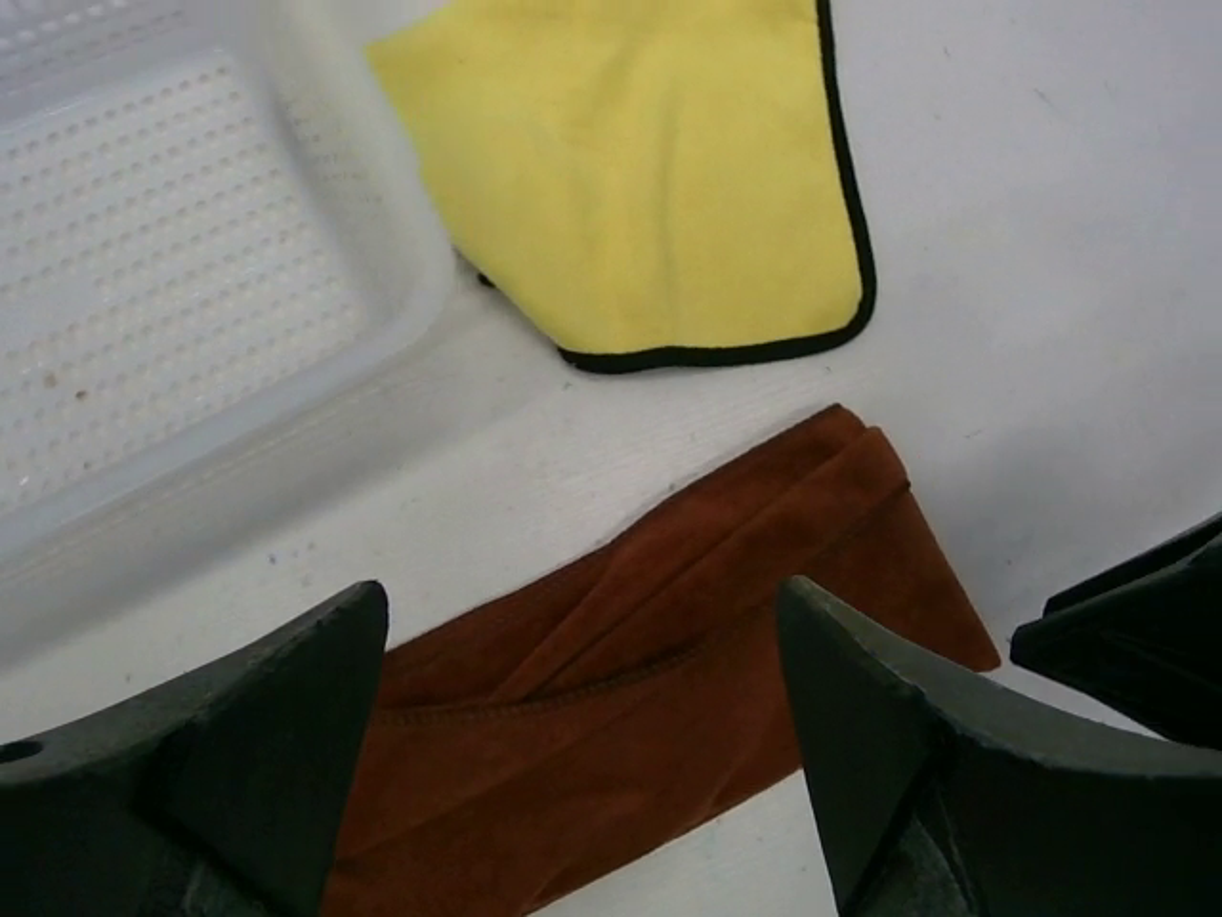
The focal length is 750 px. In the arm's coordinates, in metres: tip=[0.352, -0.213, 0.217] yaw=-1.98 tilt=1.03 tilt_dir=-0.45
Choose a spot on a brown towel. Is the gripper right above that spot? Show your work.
Brown towel: pixel (579, 721)
Spot straight below the gripper: (572, 598)
Error right in the picture ≈ 0.004 m
Error up in the picture ≈ -0.054 m
Picture right, in the arm's axes = (cos(yaw), sin(yaw)) = (cos(-1.98), sin(-1.98)) = (-0.398, -0.917)
Picture up, in the arm's axes = (-sin(yaw), cos(yaw)) = (0.917, -0.398)
Move = error right × picture right + error up × picture up = 0.004 × (-0.398, -0.917) + (-0.054) × (0.917, -0.398) = (-0.051, 0.018) m
New position = tip + move = (0.352, -0.213) + (-0.051, 0.018) = (0.301, -0.195) m
Length of the move = √((-0.051)² + 0.018²) = 0.054 m
Lined up (within 0.02 m)? 0.054 ≥ 0.02, so no
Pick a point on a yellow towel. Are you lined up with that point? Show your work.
Yellow towel: pixel (634, 161)
Spot straight below the gripper: (572, 598)
Error right in the picture ≈ 0.030 m
Error up in the picture ≈ 0.221 m
Picture right, in the arm's axes = (cos(yaw), sin(yaw)) = (cos(-1.98), sin(-1.98)) = (-0.398, -0.917)
Picture up, in the arm's axes = (-sin(yaw), cos(yaw)) = (0.917, -0.398)
Move = error right × picture right + error up × picture up = 0.030 × (-0.398, -0.917) + 0.221 × (0.917, -0.398) = (0.191, -0.115) m
New position = tip + move = (0.352, -0.213) + (0.191, -0.115) = (0.543, -0.328) m
Length of the move = √(0.191² + (-0.115)²) = 0.223 m
Lined up (within 0.02 m)? 0.223 ≥ 0.02, so no
